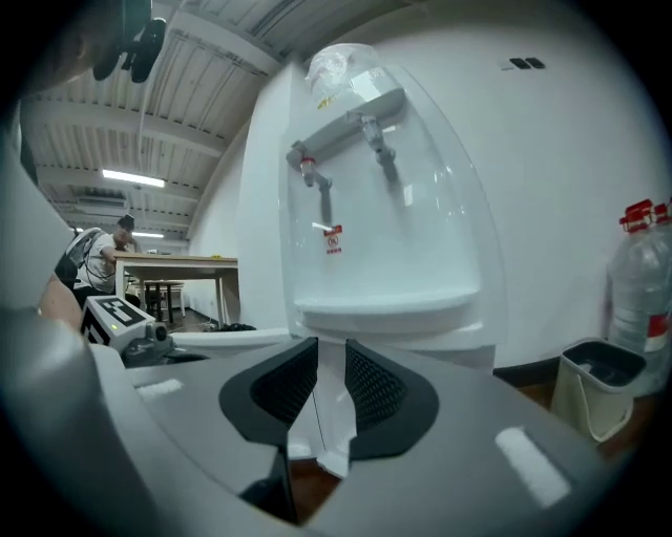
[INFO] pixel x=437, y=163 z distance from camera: 0.15 meters
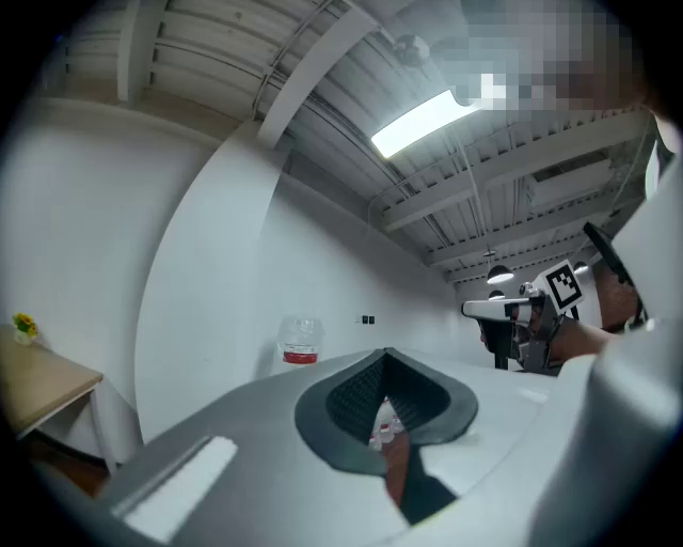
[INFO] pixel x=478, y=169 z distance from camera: 1.34 meters
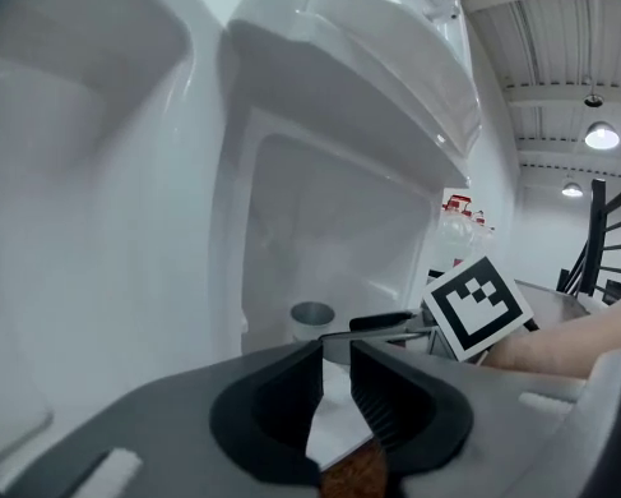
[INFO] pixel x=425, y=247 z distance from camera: 0.25 meters
